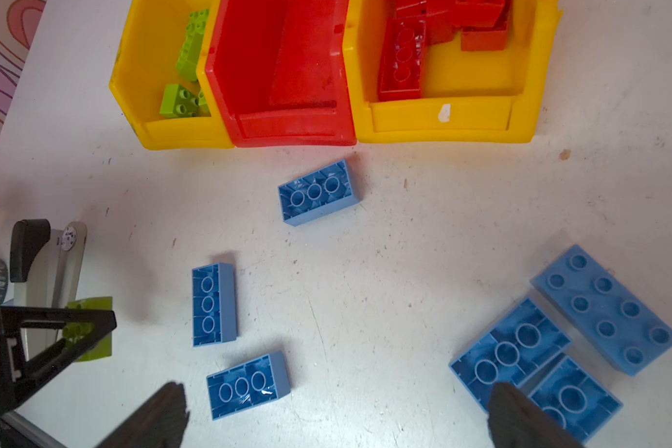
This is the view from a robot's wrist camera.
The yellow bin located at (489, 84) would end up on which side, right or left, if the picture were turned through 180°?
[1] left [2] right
1

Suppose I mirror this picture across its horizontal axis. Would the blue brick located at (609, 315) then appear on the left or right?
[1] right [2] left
1

